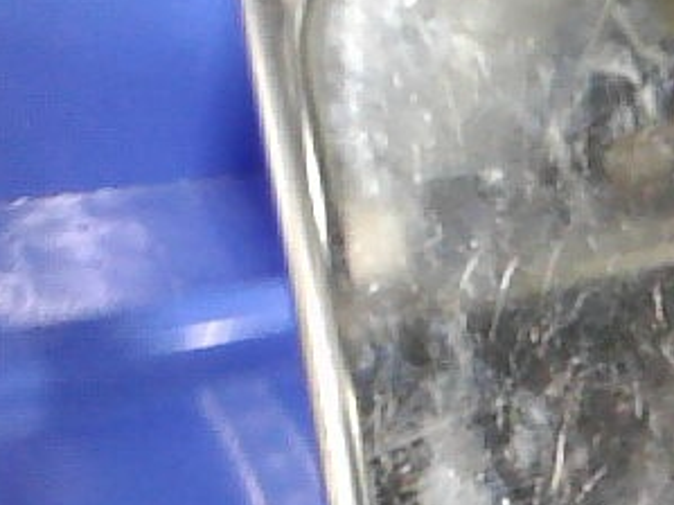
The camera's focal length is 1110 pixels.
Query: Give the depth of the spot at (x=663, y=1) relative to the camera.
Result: Relative to the camera, the spot at (x=663, y=1) sits at a depth of 16.3 cm.
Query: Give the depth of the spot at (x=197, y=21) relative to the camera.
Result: Relative to the camera, the spot at (x=197, y=21) sits at a depth of 52.4 cm.
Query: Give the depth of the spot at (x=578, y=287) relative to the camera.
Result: Relative to the camera, the spot at (x=578, y=287) sits at a depth of 15.5 cm.
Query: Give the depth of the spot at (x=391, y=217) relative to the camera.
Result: Relative to the camera, the spot at (x=391, y=217) sits at a depth of 14.7 cm.
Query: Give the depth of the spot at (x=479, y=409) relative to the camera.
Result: Relative to the camera, the spot at (x=479, y=409) sits at a depth of 14.4 cm.
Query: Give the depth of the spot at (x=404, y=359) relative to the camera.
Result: Relative to the camera, the spot at (x=404, y=359) sits at a depth of 14.3 cm.
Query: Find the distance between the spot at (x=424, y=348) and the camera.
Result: The camera is separated from the spot at (x=424, y=348) by 14.4 cm.
